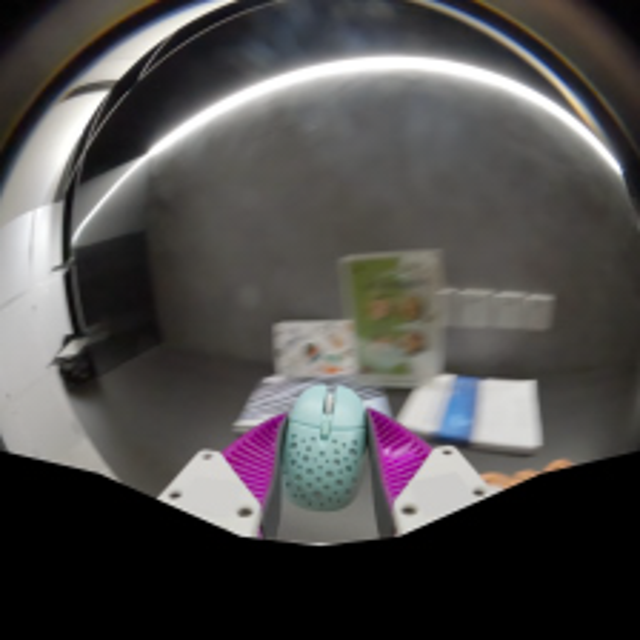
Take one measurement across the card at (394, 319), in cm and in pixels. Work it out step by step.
True size ≈ 19.5 cm
Edges: (354, 321), (440, 318)
Size in pixels = √((440 - 354)² + (321 - 318)²) = 86 px
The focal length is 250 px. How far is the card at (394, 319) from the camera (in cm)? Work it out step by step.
Distance = focal length × true size / size in pixels = 250 × 19.5 / 86 = 56.7 cm
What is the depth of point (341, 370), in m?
0.658
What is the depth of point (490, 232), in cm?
46.7
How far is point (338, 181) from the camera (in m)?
0.565
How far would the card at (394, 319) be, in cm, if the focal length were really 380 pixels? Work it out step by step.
Distance = focal length × true size / size in pixels = 380 × 19.5 / 86 = 86.2 cm
